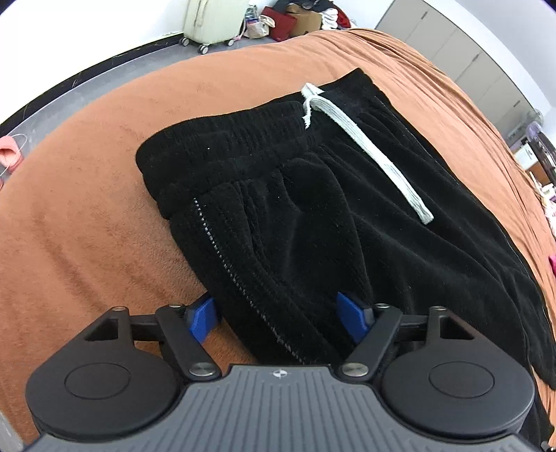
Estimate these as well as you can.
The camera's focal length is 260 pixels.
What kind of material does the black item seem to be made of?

Soft fabric

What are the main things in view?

Black pants with a white drawstring, orange-brown bedspread, pale suitcase, black gripper, white cabinets

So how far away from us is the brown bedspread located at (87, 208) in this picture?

roughly 13.0 centimeters

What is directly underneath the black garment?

An orange-brown cover

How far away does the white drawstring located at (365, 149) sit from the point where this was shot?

roughly 24.1 centimeters

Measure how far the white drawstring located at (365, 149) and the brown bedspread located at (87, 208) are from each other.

roughly 24.5 centimeters

